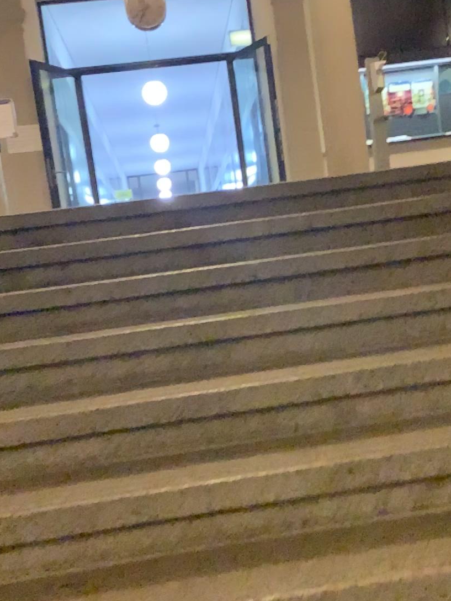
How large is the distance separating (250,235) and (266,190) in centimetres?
43

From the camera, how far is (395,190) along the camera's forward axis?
11.1 feet

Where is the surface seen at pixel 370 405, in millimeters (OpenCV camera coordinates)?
(367, 266, 2191)

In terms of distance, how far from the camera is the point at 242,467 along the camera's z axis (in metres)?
1.96

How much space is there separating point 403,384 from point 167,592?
0.90 meters

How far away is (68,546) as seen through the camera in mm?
1899

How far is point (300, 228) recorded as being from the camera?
10.6ft

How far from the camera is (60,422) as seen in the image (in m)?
2.24

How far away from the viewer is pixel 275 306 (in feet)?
8.83

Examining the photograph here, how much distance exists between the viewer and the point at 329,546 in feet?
5.85

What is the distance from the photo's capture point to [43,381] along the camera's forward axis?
2422 millimetres

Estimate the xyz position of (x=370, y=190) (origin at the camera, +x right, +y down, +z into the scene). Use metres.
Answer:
(0.57, -0.43, 3.43)

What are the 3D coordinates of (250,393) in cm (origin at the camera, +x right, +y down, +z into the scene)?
(7, 24, 228)

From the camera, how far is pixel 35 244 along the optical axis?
334 centimetres
